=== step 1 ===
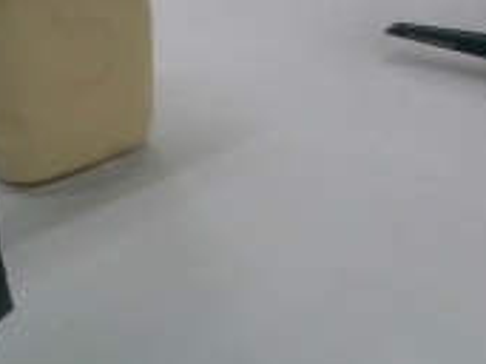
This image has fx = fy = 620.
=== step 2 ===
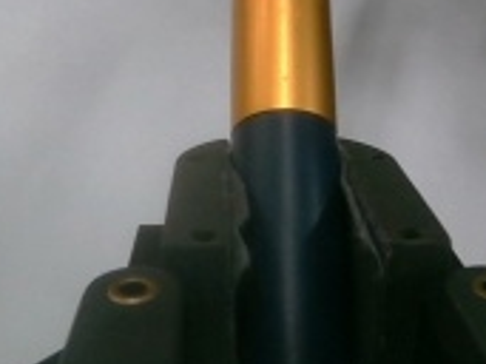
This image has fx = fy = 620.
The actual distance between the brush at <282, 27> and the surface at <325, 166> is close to 2.2 cm.
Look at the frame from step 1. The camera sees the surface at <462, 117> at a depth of 35.0 cm.
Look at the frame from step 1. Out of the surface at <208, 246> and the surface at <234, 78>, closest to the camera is the surface at <208, 246>.
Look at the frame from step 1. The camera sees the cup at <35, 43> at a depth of 23.4 cm.
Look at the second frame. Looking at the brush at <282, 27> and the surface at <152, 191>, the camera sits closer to the brush at <282, 27>.
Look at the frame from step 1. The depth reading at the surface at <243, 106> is 34.6 cm.
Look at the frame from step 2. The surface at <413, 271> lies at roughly 6.8 cm from the camera.
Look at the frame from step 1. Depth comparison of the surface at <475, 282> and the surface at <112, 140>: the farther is the surface at <112, 140>.
